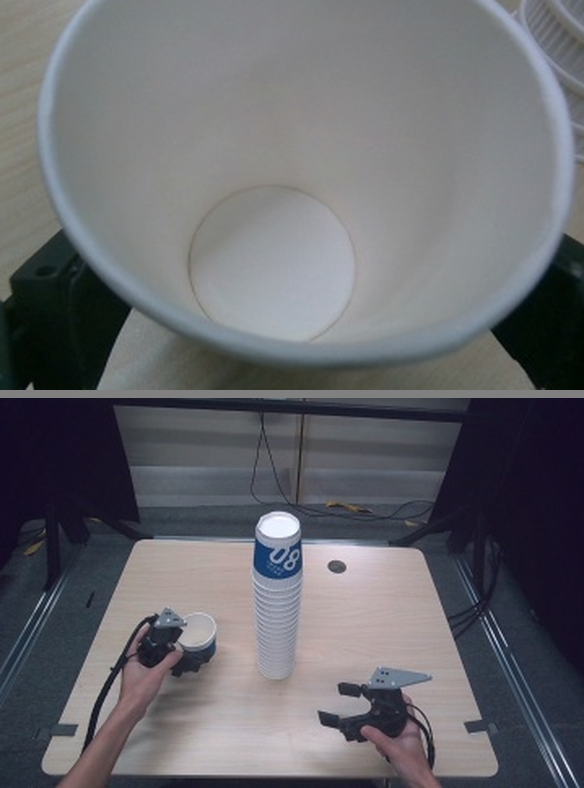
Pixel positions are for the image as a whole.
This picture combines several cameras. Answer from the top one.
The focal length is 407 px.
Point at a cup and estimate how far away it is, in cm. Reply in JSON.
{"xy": [301, 152], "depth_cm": 12.0}
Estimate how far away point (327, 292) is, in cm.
12.3
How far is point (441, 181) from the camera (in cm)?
8.6
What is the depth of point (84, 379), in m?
0.068
